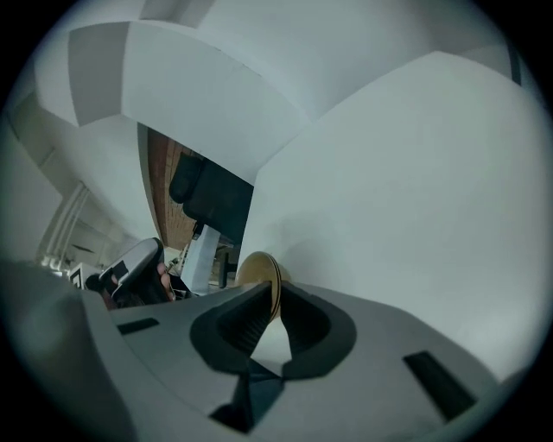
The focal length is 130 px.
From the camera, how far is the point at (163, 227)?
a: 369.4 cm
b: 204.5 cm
b
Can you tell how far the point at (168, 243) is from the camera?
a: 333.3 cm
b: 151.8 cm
a
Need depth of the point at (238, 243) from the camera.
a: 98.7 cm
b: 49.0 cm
a
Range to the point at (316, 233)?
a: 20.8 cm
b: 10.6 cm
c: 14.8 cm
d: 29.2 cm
a
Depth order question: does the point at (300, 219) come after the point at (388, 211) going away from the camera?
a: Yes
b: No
a
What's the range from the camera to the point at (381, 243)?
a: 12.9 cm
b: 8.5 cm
a
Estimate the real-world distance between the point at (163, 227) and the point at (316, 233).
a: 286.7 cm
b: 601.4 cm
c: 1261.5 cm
a
